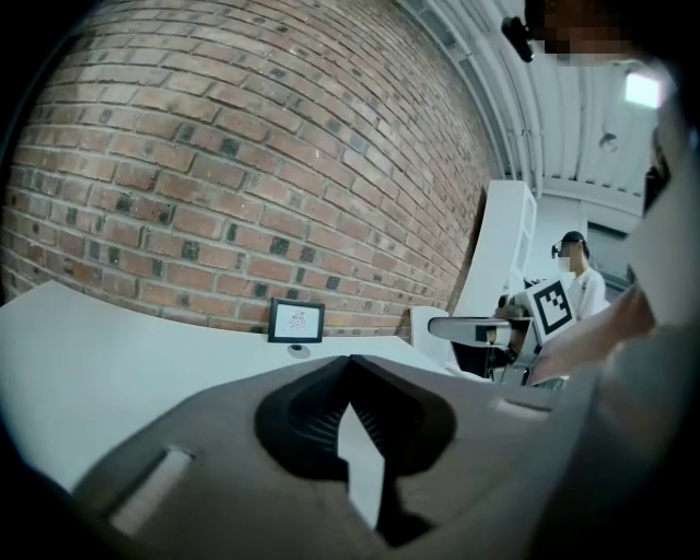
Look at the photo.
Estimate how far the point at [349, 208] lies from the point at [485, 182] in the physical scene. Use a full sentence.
A string stretched from the point at [485, 182] to the point at [349, 208] would measure 1430 millimeters.
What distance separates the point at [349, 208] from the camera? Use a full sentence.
In this image, the depth of the point at [349, 208] is roughly 448 millimeters.
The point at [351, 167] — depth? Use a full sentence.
The distance from the camera to the point at [351, 167] is 415 millimeters.
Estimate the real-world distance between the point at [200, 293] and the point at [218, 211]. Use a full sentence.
The distance from the point at [200, 293] to the point at [218, 211] is 183 millimeters.
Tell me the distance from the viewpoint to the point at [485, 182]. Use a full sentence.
The point at [485, 182] lies at roughly 1050 millimeters from the camera.
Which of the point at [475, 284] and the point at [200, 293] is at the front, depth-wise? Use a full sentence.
Looking at the point at [475, 284] and the point at [200, 293], the camera sits closer to the point at [200, 293].
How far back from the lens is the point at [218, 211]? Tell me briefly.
The scene depth at the point at [218, 211] is 277 millimeters.
